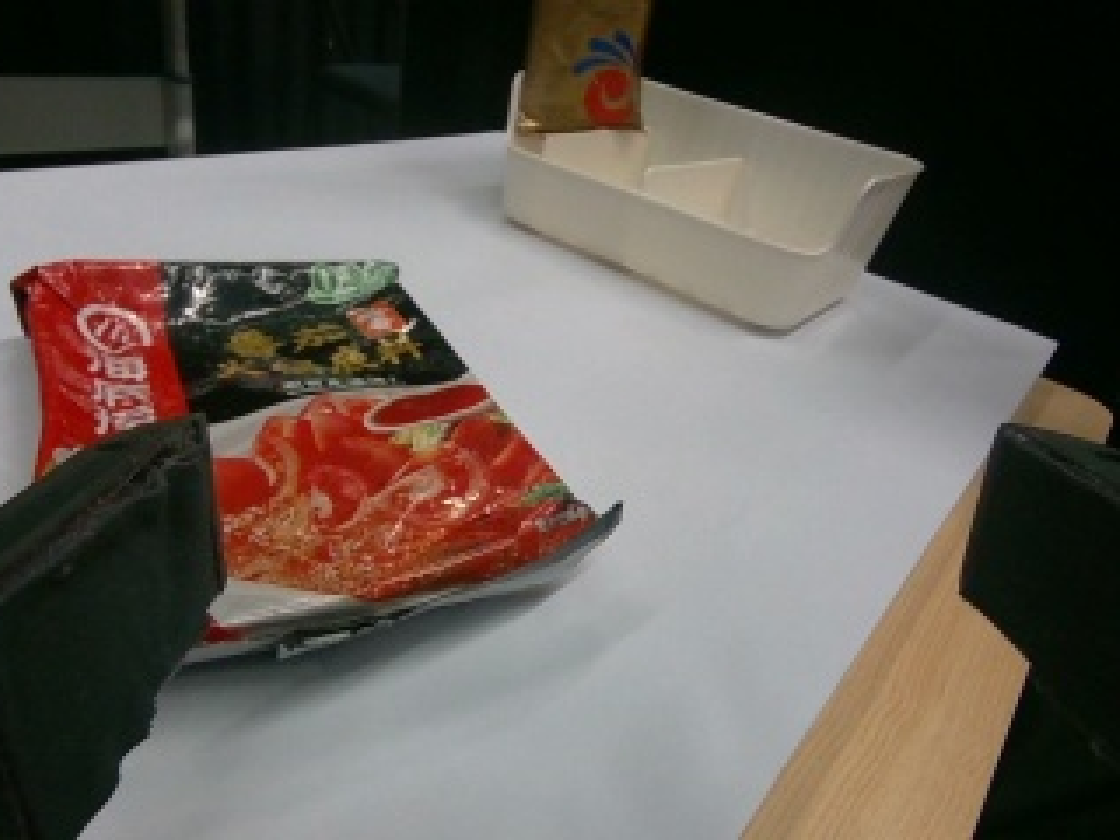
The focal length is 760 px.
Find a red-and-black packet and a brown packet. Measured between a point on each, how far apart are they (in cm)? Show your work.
Red-and-black packet: at (309, 435), depth ≈ 23.6 cm
Brown packet: at (586, 57), depth ≈ 46.9 cm
Difference across the image ≈ 25.3 cm
Depth difference = 46.9 - 23.6 = 23.3 cm
Straight-line distance = sqrt(difference across the image^2 + depth difference^2) = sqrt(25.3^2 + 23.3^2) = 34.4 cm
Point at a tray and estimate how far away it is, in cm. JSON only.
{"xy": [708, 229], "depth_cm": 41.5}
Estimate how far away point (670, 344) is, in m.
0.397
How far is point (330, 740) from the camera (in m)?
0.178
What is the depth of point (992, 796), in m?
0.223
